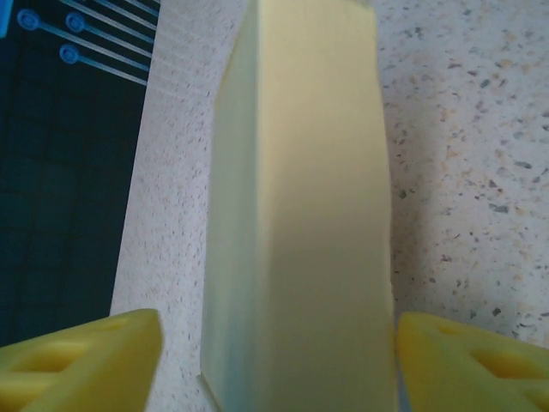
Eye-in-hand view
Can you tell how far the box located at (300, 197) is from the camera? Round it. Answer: ~9 centimetres.
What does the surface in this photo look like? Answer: It is a pale surface with small dark and tan speckles.
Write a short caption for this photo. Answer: Pale yellow block between gripper fingers
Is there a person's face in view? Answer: No, there isn't.
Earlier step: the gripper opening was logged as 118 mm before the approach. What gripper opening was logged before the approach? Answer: The logged gripper opening was 118 mm.
